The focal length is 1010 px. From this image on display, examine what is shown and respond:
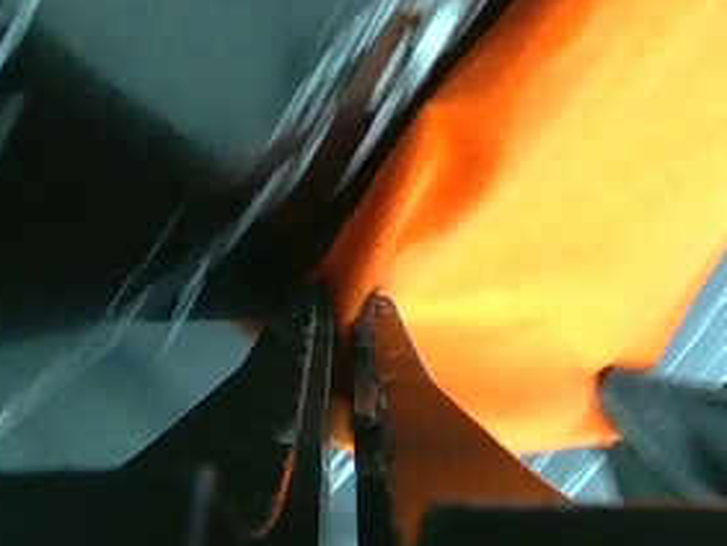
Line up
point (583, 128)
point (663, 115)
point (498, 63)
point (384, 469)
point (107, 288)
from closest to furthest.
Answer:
1. point (384, 469)
2. point (107, 288)
3. point (498, 63)
4. point (583, 128)
5. point (663, 115)

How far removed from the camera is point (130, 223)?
112 mm

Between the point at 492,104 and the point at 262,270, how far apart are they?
4.1 centimetres

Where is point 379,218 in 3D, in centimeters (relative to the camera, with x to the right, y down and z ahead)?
(0.2, -0.8, 14.4)

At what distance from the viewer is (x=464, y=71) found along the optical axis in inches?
5.66

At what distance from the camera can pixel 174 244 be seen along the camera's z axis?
120 millimetres

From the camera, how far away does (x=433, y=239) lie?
0.156 m

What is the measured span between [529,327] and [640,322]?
0.245ft

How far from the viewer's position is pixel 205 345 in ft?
0.466

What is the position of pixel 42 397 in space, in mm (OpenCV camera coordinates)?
(-38, 15, 121)

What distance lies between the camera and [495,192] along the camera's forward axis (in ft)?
0.516

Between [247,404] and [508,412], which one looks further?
[508,412]

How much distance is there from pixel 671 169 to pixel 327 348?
12.1cm

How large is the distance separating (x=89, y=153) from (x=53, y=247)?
0.46 inches

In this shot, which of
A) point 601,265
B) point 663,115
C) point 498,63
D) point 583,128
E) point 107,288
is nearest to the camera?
point 107,288

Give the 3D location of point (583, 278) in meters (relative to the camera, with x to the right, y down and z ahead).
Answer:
(0.048, 0.001, 0.223)

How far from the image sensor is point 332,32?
0.116 meters

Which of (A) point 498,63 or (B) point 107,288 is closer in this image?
(B) point 107,288

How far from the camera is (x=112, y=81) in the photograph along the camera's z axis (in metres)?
0.095

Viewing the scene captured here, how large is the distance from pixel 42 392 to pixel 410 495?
0.059 metres

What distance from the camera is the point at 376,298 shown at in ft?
0.462

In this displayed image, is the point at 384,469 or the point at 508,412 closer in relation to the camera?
the point at 384,469
